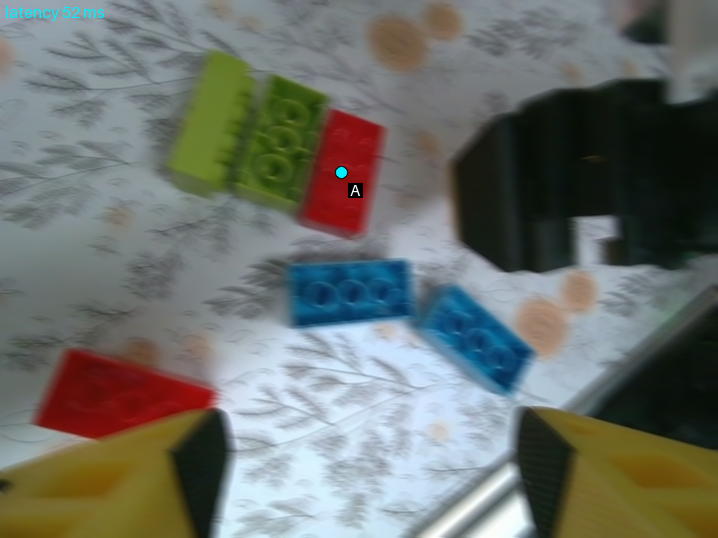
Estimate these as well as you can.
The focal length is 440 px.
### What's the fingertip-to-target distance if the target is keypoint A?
around 16 centimetres

